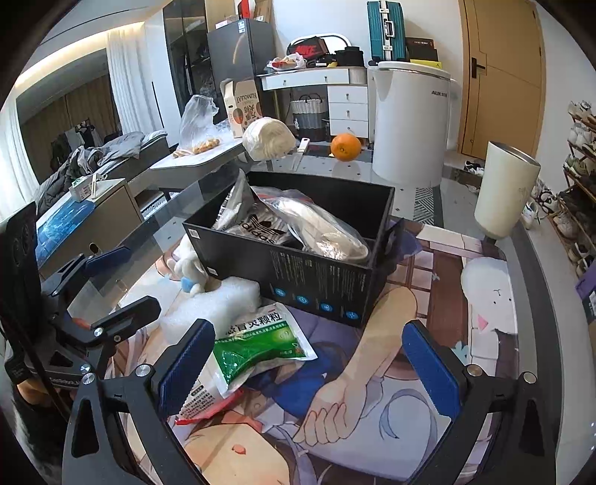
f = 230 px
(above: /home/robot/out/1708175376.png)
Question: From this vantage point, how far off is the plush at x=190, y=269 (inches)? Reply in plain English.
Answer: About 7.5 inches.

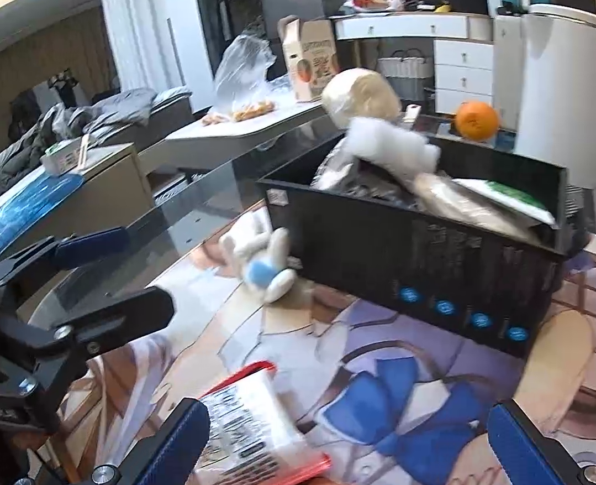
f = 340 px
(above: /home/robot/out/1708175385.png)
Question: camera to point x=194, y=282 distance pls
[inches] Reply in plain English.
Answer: Around 10.4 inches.

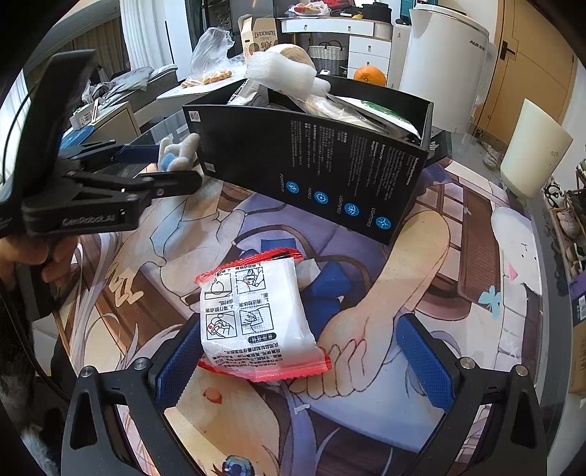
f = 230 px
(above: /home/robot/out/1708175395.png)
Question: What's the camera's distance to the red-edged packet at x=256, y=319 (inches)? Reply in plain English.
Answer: Approximately 3.7 inches.

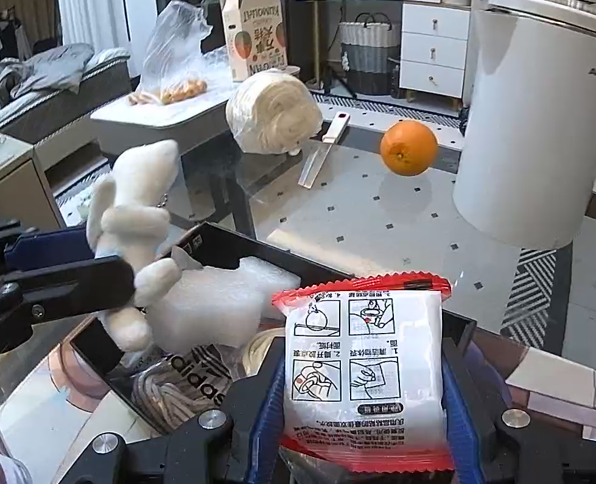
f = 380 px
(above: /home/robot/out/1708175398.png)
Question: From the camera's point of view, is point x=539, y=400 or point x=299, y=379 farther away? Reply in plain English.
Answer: Probably point x=539, y=400.

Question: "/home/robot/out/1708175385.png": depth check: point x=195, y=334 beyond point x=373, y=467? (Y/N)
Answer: Y

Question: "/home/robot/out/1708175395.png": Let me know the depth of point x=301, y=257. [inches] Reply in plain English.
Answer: Depth: 5.3 inches.

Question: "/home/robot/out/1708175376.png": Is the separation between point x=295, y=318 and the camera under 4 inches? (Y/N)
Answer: N

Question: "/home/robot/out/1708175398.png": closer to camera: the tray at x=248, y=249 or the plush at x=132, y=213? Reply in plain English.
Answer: That would be the plush.

